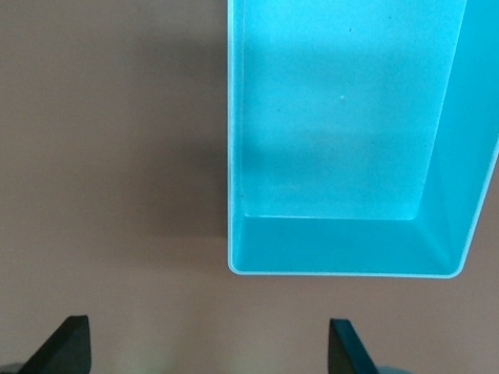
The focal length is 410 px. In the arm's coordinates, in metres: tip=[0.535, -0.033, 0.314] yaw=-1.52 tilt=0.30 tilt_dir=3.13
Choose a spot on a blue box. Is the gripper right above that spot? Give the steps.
Blue box: at (380, 42)
Spot straight below the gripper: (230, 151)
Error right in the image: about 0.152 m
Error up in the image: about 0.083 m
Image right, in the arm's axes = (cos(yaw), sin(yaw)) = (cos(-1.52), sin(-1.52)) = (0.051, -0.999)
Image up, in the arm's axes = (-sin(yaw), cos(yaw)) = (0.999, 0.051)
Move = error right * image right + error up * image up = 0.152 * (0.051, -0.999) + 0.083 * (0.999, 0.051) = (0.091, -0.148) m
Target = tip + move = (0.535, -0.033) + (0.091, -0.148) = (0.626, -0.181) m
Distance to move = sqrt(0.091^2 + (-0.148)^2) = 0.174 m
Lined up (within 0.02 m)? 0.174 >= 0.02, so no
